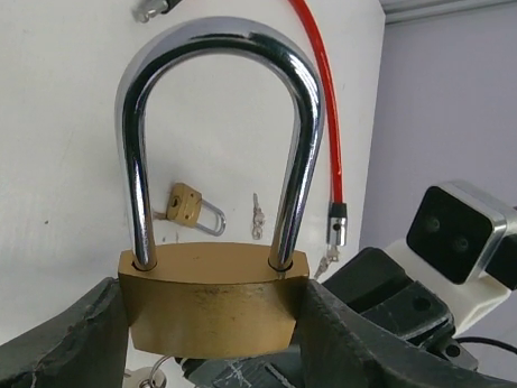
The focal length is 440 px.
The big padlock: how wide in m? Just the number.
0.048
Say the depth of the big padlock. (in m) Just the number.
0.125
